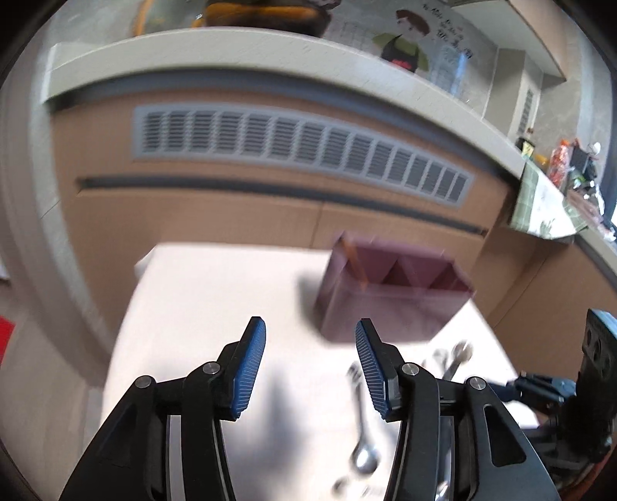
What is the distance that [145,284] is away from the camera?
0.273 m

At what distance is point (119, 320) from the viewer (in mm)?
446

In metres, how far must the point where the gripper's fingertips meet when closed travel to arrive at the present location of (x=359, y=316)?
0.123

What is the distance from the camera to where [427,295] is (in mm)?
228

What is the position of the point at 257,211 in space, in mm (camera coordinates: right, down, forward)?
(-80, -76, 356)

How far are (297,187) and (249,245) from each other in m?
0.129

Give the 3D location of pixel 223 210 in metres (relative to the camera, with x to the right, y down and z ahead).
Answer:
(-0.132, -0.077, 0.344)

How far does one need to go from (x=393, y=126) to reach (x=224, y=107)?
24.4cm

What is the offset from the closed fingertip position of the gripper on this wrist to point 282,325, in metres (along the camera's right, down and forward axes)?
(-0.033, 0.045, 0.153)

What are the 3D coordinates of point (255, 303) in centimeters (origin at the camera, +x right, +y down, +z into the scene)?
(-7.1, 5.5, 30.1)

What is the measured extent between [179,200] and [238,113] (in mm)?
156

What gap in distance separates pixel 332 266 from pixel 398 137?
9.16 inches

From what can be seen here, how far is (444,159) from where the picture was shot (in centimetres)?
34.5

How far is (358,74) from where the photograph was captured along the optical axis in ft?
0.747

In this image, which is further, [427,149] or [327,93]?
[427,149]

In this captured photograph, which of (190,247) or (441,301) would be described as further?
(190,247)

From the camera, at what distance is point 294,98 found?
260mm

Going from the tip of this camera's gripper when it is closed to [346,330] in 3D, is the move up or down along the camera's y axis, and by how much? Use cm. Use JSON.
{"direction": "down", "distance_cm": 4.3}

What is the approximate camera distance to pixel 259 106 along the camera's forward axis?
0.259 meters

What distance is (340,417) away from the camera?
0.666ft

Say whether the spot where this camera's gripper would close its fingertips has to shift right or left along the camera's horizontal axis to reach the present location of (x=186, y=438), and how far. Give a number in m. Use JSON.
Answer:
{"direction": "left", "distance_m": 0.033}

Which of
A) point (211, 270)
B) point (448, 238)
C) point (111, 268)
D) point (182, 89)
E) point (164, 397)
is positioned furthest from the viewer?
point (448, 238)

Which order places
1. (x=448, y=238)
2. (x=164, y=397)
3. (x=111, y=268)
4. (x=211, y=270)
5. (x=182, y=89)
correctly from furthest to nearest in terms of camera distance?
(x=448, y=238), (x=111, y=268), (x=211, y=270), (x=182, y=89), (x=164, y=397)

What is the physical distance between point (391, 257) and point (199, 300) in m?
0.253

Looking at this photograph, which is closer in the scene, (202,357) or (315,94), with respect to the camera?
(202,357)

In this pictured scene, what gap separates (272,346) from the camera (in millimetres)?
257

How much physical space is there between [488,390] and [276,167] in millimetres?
334
